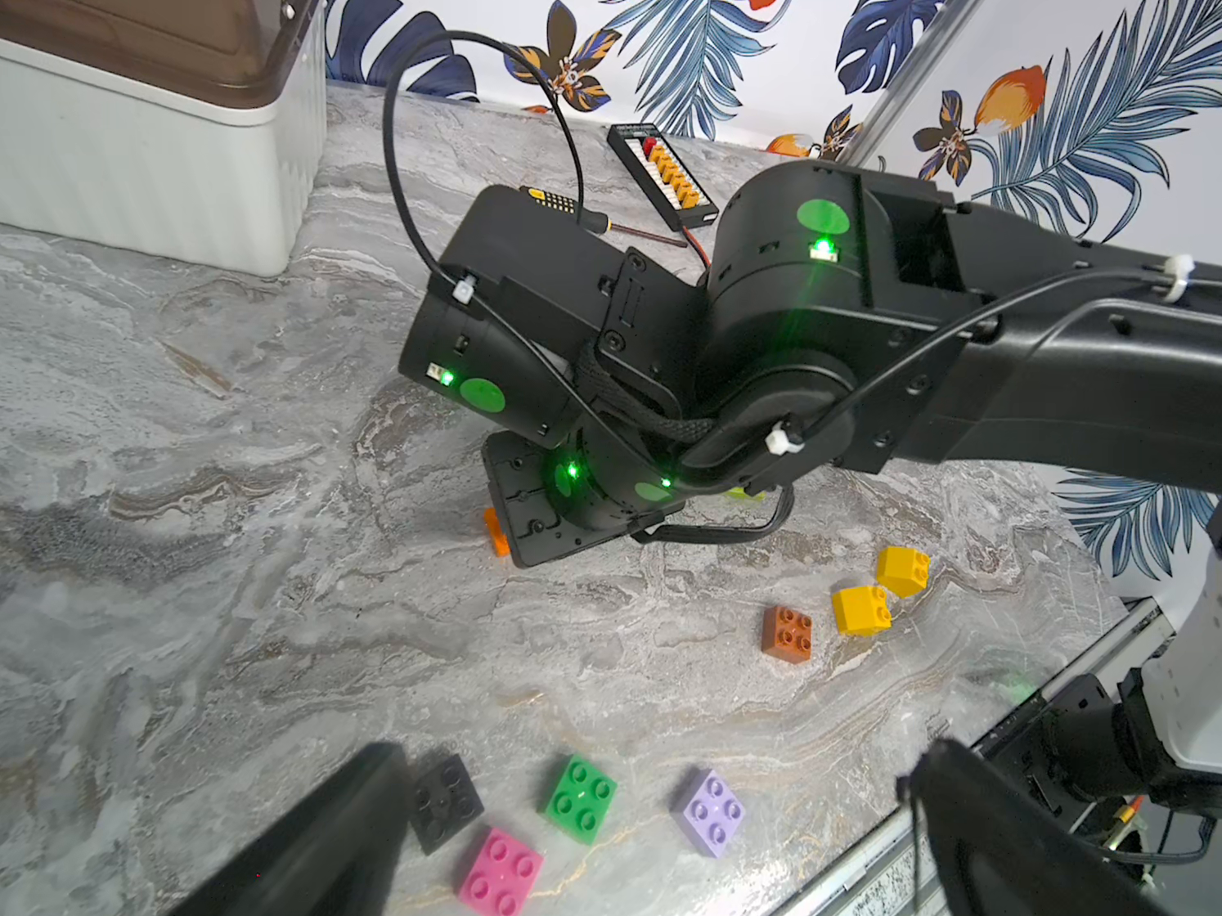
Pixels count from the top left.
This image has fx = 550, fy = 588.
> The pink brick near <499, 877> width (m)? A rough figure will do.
0.03 m
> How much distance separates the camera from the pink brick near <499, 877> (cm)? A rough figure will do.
28 cm
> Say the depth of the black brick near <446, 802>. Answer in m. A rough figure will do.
0.28 m
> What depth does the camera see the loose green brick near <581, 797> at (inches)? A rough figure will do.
12 in
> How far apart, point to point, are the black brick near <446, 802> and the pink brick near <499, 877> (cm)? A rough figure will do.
4 cm
